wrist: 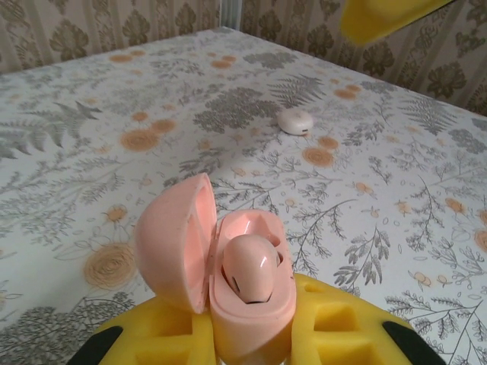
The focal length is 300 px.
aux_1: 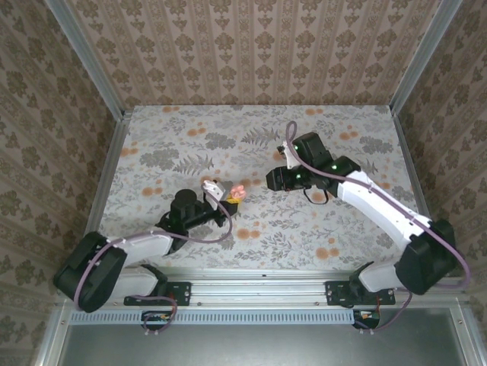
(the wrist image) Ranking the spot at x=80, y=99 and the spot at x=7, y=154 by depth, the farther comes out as the spot at x=80, y=99.
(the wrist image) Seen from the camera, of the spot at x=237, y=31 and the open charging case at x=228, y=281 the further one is the spot at x=237, y=31.
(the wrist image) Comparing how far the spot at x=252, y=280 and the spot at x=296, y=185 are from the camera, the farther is the spot at x=296, y=185.
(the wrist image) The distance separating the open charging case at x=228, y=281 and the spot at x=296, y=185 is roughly 10.5 inches.
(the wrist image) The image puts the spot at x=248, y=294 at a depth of 2.5 inches.
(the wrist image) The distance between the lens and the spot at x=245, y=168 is 13.4 inches.
